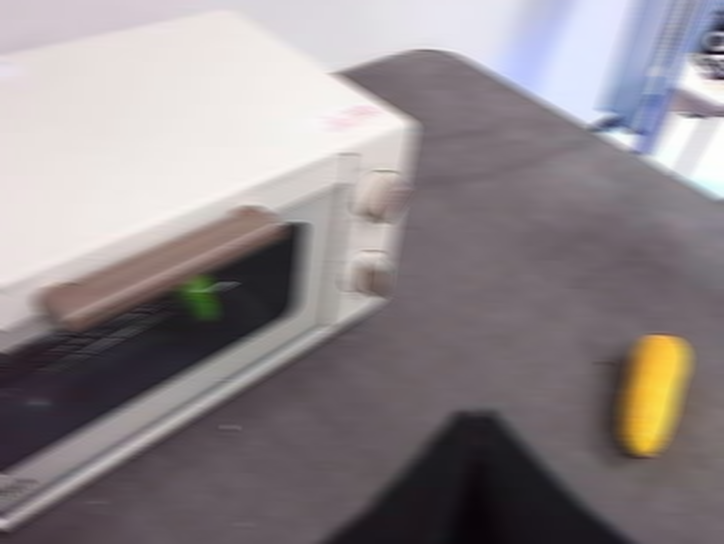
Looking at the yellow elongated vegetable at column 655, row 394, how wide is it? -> roughly 4.6 cm
